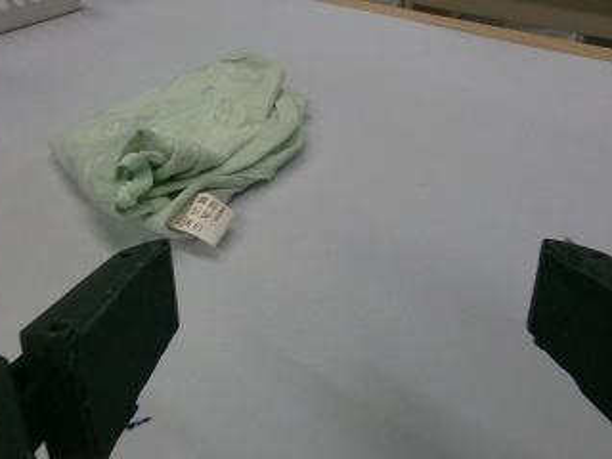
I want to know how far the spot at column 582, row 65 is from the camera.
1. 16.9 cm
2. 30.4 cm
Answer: 2
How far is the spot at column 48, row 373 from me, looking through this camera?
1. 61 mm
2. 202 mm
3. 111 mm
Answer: 1
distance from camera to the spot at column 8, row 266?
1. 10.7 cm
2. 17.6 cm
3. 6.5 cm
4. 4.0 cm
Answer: 2
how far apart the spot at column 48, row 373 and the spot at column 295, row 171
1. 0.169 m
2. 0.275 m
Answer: 1
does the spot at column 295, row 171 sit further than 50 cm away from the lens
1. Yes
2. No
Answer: 2
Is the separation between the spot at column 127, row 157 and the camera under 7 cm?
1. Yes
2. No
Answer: 2
